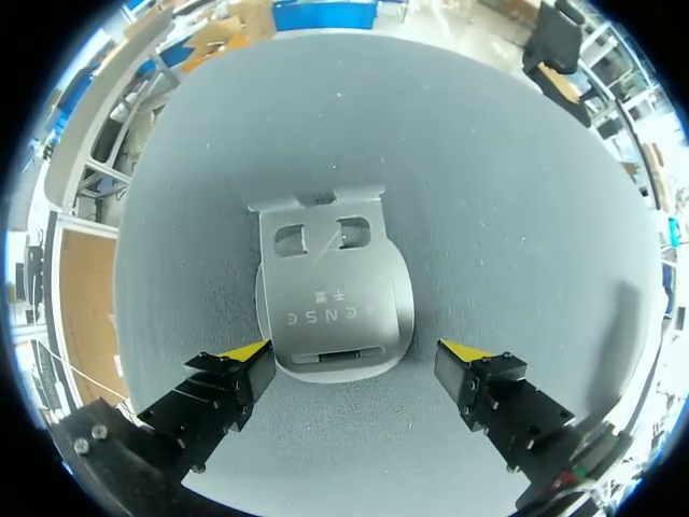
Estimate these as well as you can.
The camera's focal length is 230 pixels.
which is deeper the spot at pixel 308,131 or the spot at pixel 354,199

Of the spot at pixel 308,131 and the spot at pixel 354,199, the one with the larger depth is the spot at pixel 308,131.

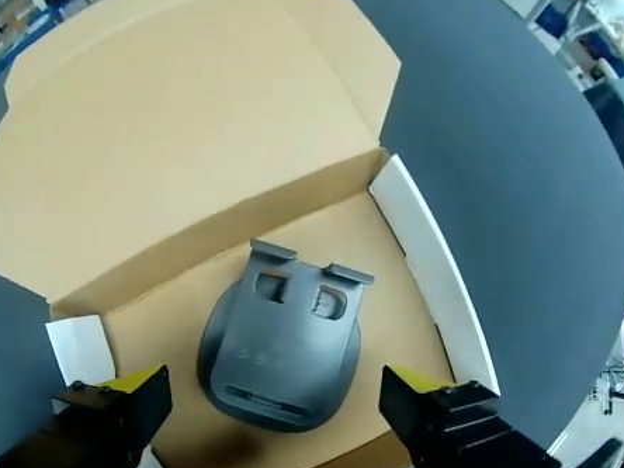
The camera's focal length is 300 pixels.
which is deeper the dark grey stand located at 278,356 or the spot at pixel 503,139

Of the dark grey stand located at 278,356 and the spot at pixel 503,139, the one with the larger depth is the spot at pixel 503,139.

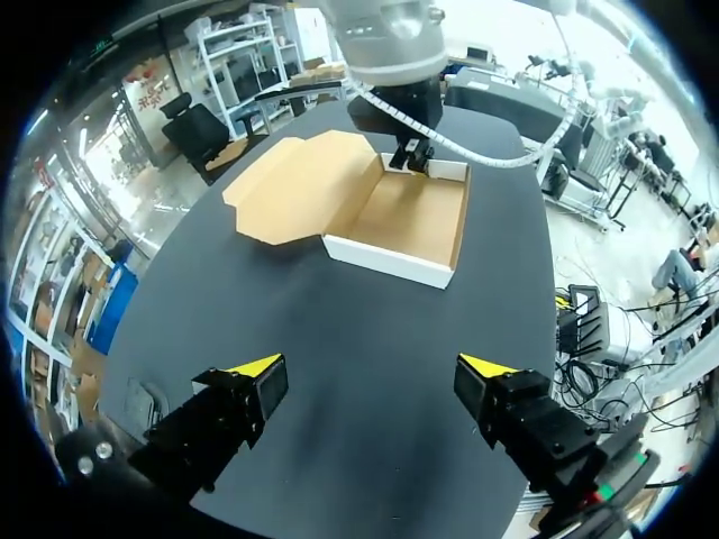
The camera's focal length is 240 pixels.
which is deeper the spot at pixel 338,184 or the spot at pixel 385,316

Of the spot at pixel 338,184 and the spot at pixel 385,316, the one with the larger depth is the spot at pixel 338,184.

